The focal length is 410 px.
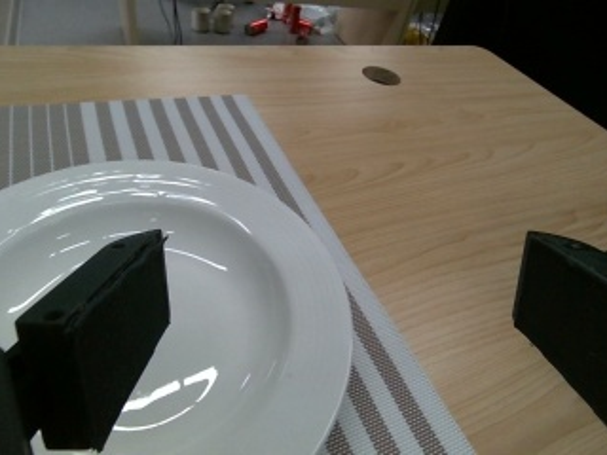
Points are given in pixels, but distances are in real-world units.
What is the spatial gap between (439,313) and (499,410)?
64 millimetres

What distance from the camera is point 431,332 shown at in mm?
256

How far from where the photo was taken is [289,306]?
0.216m

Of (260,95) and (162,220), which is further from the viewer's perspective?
(260,95)

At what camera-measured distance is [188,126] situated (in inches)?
14.30

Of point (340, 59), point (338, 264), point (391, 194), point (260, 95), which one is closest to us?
point (338, 264)

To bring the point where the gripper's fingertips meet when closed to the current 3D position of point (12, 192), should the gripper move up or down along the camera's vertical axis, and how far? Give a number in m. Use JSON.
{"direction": "up", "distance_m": 0.027}

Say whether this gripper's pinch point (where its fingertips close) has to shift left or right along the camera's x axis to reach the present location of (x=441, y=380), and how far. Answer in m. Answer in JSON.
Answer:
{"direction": "right", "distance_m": 0.069}

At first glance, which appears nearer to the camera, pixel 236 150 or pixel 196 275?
pixel 196 275

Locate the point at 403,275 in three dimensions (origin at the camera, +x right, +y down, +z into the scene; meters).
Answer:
(0.069, 0.033, 0.284)

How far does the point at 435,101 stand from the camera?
1.594 ft

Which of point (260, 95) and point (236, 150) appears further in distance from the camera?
point (260, 95)

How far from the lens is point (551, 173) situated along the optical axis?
0.419 meters

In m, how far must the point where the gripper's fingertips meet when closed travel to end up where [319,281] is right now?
0.113

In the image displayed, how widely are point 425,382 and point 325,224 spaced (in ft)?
0.421

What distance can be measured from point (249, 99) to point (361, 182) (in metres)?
0.152

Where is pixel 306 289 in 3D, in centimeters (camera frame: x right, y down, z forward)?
(0.2, 3.3, 22.1)

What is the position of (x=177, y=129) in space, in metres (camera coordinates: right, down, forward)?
(-0.109, -0.085, 0.357)

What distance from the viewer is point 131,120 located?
35.4 cm

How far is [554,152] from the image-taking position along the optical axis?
451 mm

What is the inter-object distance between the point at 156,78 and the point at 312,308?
313mm

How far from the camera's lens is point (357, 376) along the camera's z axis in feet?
0.740

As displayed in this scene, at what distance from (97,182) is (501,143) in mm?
398

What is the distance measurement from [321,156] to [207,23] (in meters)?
2.097

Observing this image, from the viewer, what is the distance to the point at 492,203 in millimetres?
362

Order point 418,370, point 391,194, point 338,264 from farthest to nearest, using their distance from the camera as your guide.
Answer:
point 391,194 → point 338,264 → point 418,370

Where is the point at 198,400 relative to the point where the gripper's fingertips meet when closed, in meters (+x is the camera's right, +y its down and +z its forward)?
(-0.060, 0.076, 0.083)
